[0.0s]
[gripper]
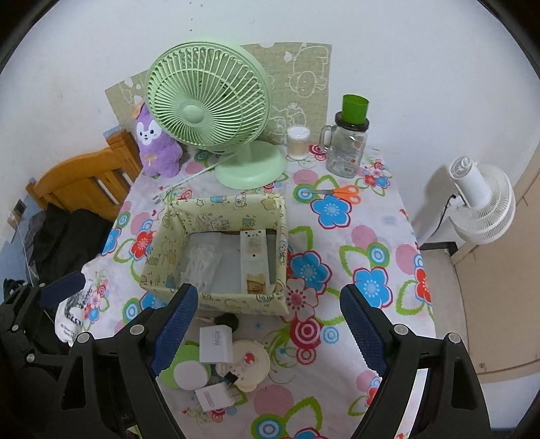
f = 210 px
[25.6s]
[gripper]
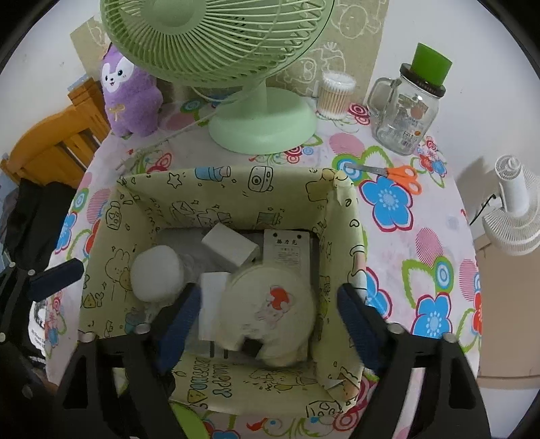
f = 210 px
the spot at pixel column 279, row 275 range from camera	16.6 cm
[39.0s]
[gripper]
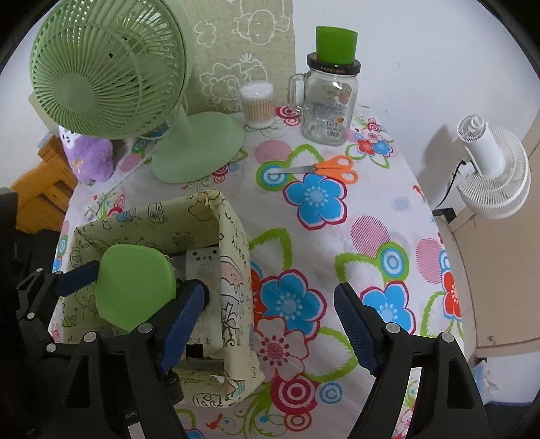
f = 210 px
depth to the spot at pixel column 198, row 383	11.5 cm
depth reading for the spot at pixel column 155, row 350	6.2 cm
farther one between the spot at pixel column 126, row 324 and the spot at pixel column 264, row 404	The spot at pixel column 264, row 404
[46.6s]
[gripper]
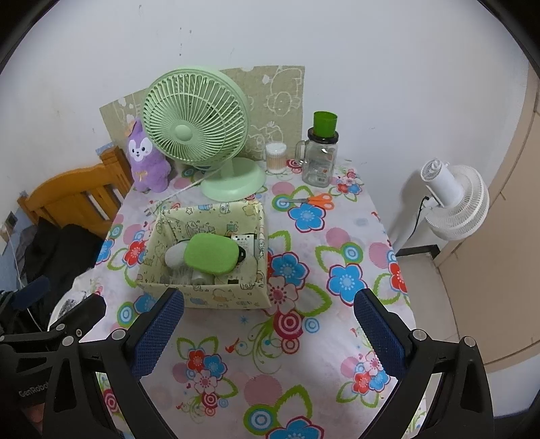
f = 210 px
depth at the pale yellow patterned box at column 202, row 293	26.3 cm
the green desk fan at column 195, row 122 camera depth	28.7 cm
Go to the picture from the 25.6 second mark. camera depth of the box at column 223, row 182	14.2 cm
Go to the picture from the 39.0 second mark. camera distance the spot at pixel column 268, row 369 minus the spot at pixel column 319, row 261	-4.6 cm
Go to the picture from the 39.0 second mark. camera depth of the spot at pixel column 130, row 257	14.0 cm
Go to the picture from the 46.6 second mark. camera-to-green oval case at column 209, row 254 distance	32.8 cm
